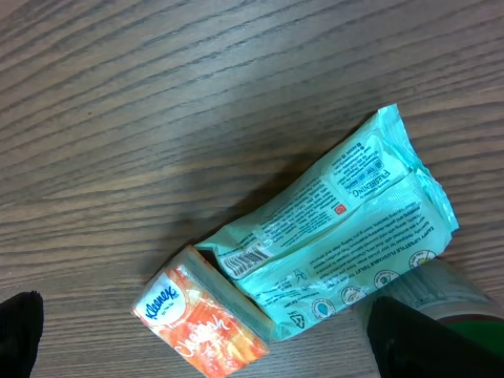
Q: The pale teal wrapper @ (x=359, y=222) right of the gripper? (Y/N)
A: Y
Q: What lateral offset separates the orange Kleenex pack from the gripper's fingertips? Give it in centimeters.
A: Just about 0.9 cm left.
Q: Along the approach direction, how far must the gripper still advance to reach the orange Kleenex pack? Give it in centimeters.
A: Around 7.5 cm to go.
Q: How far from the camera would you say the pale teal wrapper is? Give it in centimeters.
A: Close to 17.2 cm.
